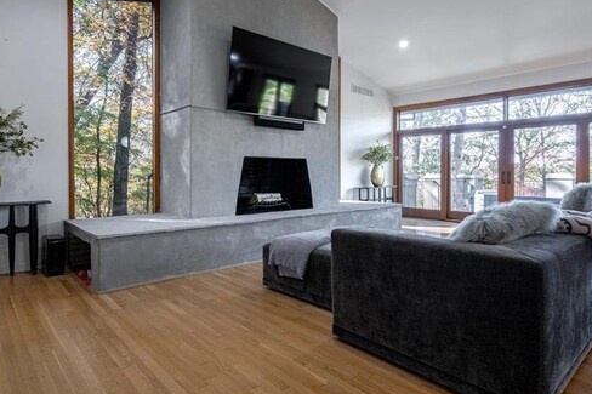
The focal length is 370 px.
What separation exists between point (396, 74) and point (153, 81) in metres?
4.91

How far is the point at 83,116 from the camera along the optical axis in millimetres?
4109

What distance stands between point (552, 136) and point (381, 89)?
333 cm

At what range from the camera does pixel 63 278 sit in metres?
3.61

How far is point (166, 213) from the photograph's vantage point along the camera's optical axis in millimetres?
4483

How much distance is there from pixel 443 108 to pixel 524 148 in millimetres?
1755

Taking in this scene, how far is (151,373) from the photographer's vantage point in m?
1.93

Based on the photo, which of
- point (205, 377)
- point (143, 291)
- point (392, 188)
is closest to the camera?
point (205, 377)

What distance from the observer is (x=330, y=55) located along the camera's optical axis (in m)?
5.52

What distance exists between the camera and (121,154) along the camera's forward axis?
172 inches

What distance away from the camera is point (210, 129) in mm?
4186

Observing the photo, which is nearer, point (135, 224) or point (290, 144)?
point (135, 224)

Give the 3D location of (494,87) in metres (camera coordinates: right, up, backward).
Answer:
(3.70, 2.05, -6.84)

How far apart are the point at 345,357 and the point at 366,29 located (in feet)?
17.6

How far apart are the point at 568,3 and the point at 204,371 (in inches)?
231

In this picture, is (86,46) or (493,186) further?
(493,186)

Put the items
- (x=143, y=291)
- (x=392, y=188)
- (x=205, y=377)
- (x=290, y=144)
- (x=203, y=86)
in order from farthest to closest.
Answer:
(x=392, y=188), (x=290, y=144), (x=203, y=86), (x=143, y=291), (x=205, y=377)

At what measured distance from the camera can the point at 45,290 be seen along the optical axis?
323 cm

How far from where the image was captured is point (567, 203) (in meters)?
3.39

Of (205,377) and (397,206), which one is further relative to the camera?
(397,206)

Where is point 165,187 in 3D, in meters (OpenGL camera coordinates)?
(-1.62, 0.13, -4.53)

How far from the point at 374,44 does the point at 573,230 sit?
523cm

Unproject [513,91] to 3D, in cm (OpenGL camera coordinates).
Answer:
(393, 192, -661)
